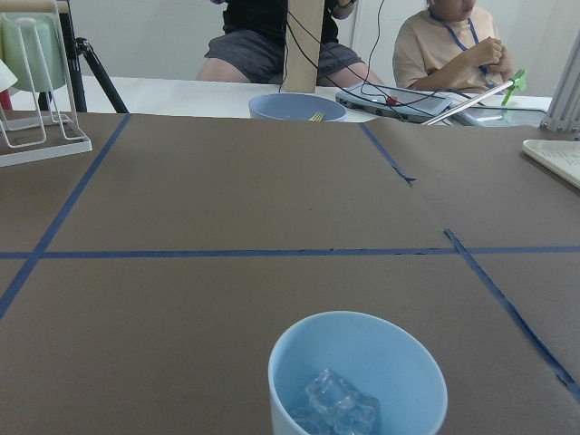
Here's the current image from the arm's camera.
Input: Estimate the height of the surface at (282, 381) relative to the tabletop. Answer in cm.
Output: approx. 5.5 centimeters
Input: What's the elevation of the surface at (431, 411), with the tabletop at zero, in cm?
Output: approx. 7.1 centimeters
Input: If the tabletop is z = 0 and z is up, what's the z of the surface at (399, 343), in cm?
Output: approx. 8.0 centimeters
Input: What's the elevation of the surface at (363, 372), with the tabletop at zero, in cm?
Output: approx. 5.2 centimeters
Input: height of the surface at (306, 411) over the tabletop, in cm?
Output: approx. 3.8 centimeters
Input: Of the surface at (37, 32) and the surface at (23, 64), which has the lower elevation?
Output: the surface at (23, 64)
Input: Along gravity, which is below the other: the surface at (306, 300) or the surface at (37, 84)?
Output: the surface at (306, 300)
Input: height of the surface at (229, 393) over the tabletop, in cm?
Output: approx. 0.0 centimeters
